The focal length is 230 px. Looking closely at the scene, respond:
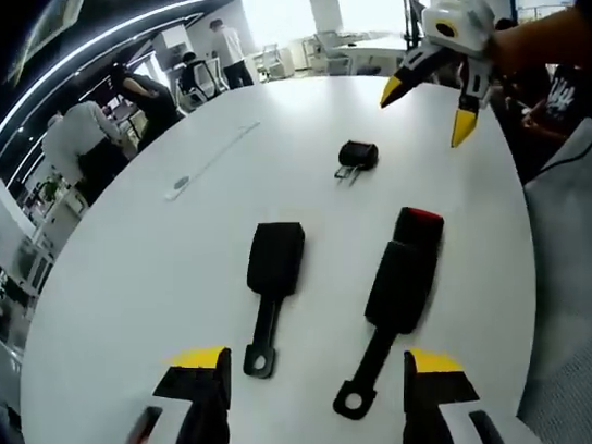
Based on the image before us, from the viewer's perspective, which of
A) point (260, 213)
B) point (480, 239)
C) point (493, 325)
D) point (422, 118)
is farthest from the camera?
point (422, 118)

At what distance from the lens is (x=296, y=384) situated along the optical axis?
0.530 ft

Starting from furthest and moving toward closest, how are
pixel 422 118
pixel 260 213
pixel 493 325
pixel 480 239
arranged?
pixel 422 118 → pixel 260 213 → pixel 480 239 → pixel 493 325

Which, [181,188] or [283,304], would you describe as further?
[181,188]

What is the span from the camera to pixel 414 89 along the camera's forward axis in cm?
53.3

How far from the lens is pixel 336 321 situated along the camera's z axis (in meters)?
0.192

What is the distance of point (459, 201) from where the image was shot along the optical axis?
0.798ft

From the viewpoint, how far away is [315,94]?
614 mm

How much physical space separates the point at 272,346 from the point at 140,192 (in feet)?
1.665

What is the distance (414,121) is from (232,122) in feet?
1.544

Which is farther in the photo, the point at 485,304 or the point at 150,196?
the point at 150,196

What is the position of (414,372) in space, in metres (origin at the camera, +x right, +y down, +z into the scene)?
(0.049, 0.063, 0.072)

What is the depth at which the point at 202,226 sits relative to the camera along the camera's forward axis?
1.058 ft

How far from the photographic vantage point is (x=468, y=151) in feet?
1.001

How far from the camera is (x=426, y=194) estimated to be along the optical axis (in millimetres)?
264

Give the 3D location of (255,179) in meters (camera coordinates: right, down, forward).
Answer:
(-0.067, -0.070, 0.367)

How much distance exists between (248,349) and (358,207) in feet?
0.665

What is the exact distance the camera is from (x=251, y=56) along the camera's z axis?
10.551 ft

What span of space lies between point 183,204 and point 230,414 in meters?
0.338

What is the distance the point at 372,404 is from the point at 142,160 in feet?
2.879

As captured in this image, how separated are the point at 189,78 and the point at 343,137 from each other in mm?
3062

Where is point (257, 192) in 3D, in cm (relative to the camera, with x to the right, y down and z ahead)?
(-5.8, -4.5, 34.2)

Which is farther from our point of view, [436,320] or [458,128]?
[458,128]
